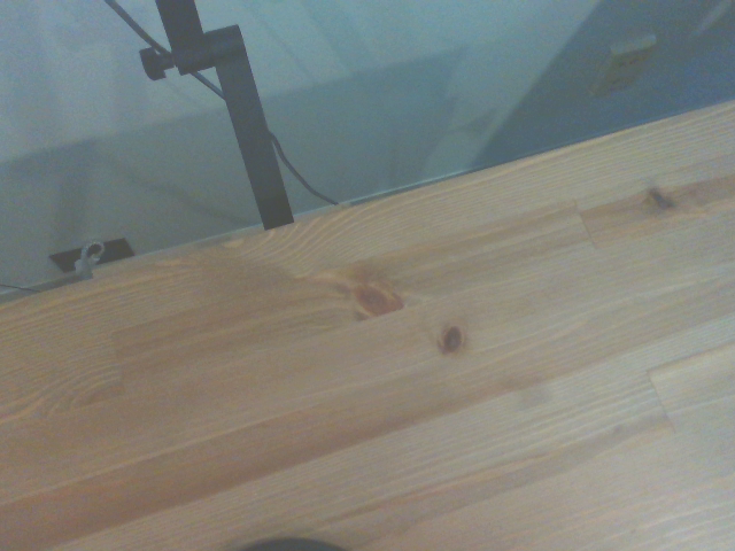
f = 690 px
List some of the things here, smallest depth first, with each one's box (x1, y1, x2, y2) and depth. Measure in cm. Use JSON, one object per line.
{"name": "black metal stand", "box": [140, 0, 294, 230], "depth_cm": 49.9}
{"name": "white power outlet", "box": [590, 33, 657, 96], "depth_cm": 105.7}
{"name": "grey cable clip", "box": [75, 241, 105, 280], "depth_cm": 109.7}

